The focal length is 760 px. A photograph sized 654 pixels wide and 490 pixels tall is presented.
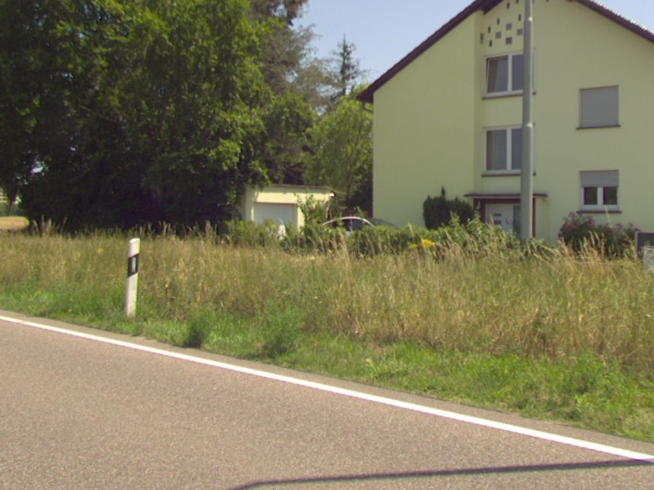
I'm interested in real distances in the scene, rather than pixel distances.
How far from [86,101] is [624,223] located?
21.2 m

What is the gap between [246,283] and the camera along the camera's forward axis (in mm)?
10721

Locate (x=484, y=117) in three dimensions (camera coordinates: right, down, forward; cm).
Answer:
(578, -453, 2728)

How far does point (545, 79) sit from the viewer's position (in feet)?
84.3

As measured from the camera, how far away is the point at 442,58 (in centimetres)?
2768

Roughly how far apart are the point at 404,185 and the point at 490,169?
3324mm

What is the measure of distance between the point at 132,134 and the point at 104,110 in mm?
4831

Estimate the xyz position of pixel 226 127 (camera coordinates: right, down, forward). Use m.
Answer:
(-3.72, -4.26, 28.02)

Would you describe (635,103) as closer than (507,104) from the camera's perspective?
Yes

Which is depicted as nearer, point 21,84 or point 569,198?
point 569,198

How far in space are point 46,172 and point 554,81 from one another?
2316 centimetres

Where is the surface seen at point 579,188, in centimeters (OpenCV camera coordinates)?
(849, -183, 2518)

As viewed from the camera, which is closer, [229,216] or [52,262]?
[52,262]

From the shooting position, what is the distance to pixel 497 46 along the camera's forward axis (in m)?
26.9

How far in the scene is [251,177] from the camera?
2943 cm

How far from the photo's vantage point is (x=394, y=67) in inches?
1134

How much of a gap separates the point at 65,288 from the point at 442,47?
19.9 m

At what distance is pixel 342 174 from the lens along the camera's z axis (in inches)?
1508

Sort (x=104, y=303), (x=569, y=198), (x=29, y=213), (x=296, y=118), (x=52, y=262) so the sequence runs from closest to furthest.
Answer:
1. (x=104, y=303)
2. (x=52, y=262)
3. (x=569, y=198)
4. (x=296, y=118)
5. (x=29, y=213)

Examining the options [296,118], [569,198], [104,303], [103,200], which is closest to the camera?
[104,303]

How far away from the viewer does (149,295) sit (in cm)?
1118

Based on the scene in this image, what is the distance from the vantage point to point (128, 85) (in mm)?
29714

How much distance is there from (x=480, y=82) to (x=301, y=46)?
1948cm
